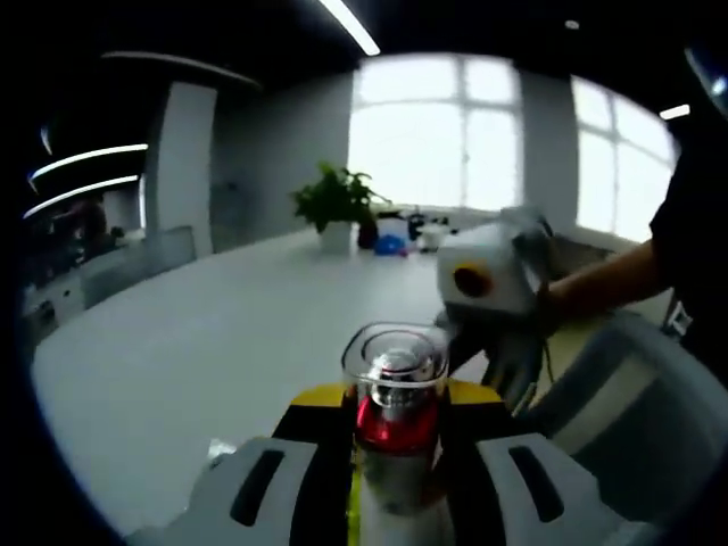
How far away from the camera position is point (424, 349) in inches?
3.68

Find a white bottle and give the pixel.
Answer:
[393,478]

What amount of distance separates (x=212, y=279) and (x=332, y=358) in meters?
0.57

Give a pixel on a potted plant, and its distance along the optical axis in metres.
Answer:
[333,203], 0.906 metres

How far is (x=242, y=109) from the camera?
84.40 inches

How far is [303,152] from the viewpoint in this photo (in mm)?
2231

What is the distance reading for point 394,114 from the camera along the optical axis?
6.395 feet

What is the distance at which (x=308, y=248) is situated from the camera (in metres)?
1.02

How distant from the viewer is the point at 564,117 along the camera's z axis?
4.735 ft

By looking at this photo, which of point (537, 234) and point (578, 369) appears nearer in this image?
point (537, 234)

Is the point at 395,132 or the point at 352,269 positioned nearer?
the point at 352,269

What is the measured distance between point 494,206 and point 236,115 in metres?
3.38

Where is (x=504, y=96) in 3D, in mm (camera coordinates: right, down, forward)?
(1121, -1757, 1600)

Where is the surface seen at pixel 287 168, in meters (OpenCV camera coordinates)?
(-1.107, -1.230, 2.310)

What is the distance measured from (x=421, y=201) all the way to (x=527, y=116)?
1402mm

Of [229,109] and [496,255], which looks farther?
[229,109]

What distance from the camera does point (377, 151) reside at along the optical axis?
2108mm

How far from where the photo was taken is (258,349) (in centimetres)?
33.1

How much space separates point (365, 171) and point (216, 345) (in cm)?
220.5
